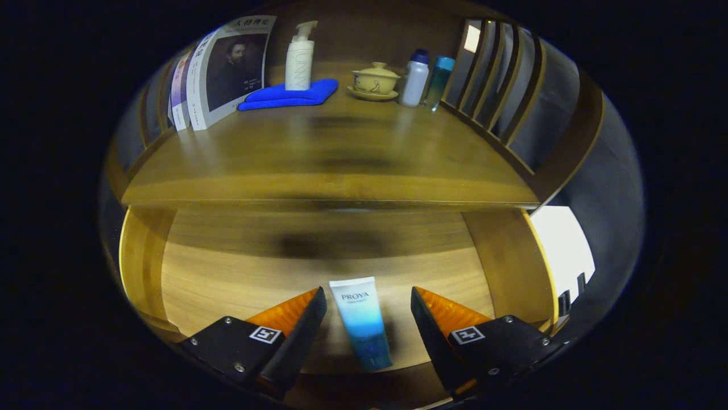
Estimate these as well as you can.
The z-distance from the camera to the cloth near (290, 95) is 19.8 cm.
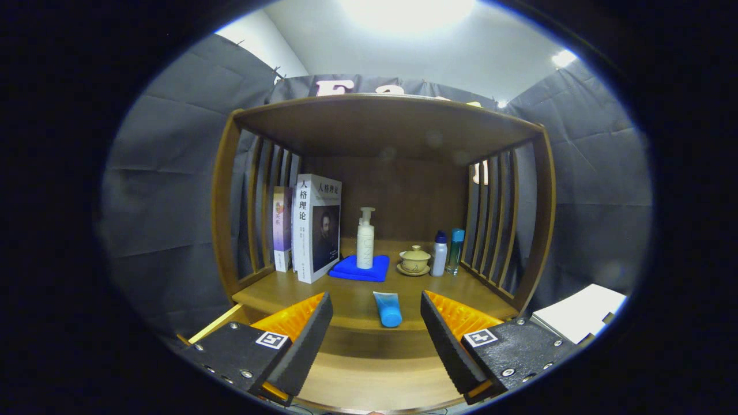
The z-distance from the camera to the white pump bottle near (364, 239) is 47.4 cm.
